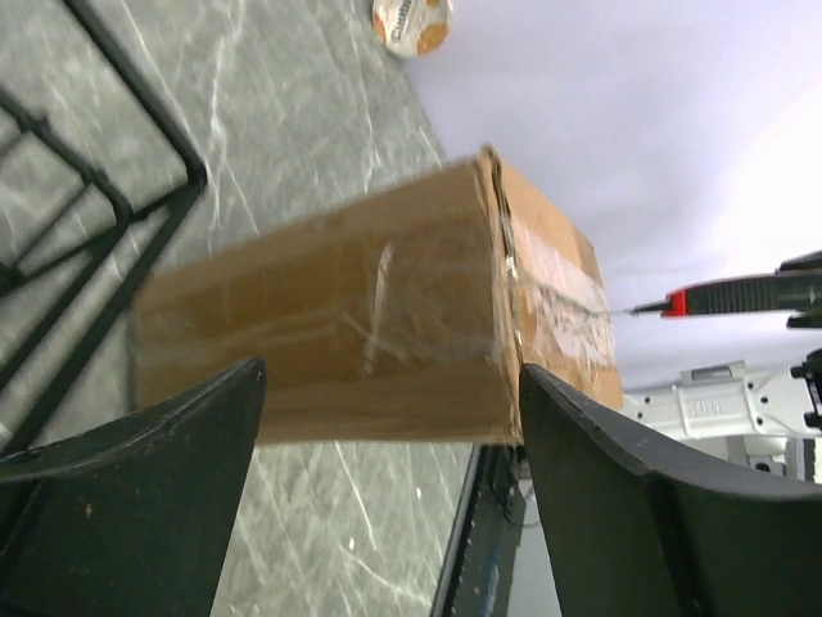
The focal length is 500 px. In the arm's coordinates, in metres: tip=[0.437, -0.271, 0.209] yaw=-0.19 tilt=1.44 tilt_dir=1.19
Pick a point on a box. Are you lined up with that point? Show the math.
Box: at (394, 309)
Going straight down, the gripper lands at: (83, 441)
Offset right in the image ~ 0.030 m
Offset up in the image ~ 0.039 m
Image right, in the arm's axes = (cos(yaw), sin(yaw)) = (cos(-0.19), sin(-0.19)) = (0.982, -0.189)
Image up, in the arm's axes = (-sin(yaw), cos(yaw)) = (0.189, 0.982)
Move = offset right * image right + offset up * image up = 0.030 * (0.982, -0.189) + 0.039 * (0.189, 0.982) = (0.037, 0.033) m
New position = tip + move = (0.437, -0.271) + (0.037, 0.033) = (0.474, -0.238) m
Distance to move = sqrt(0.037**2 + 0.033**2) = 0.050 m
Lined up (within 0.02 m)? 0.050 >= 0.02, so no
